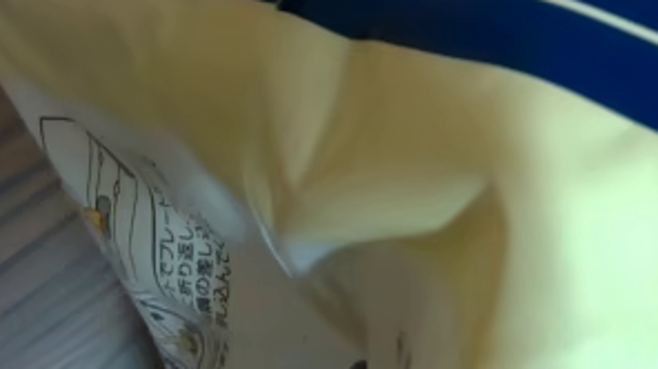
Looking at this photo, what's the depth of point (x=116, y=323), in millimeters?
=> 160 millimeters
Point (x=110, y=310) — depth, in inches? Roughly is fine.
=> 6 inches
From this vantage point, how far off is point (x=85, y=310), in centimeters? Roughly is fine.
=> 16 centimeters
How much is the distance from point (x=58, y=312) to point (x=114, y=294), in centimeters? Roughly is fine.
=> 1 centimeter
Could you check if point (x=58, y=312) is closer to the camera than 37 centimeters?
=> yes
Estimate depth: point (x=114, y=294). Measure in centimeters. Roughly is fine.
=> 16 centimeters
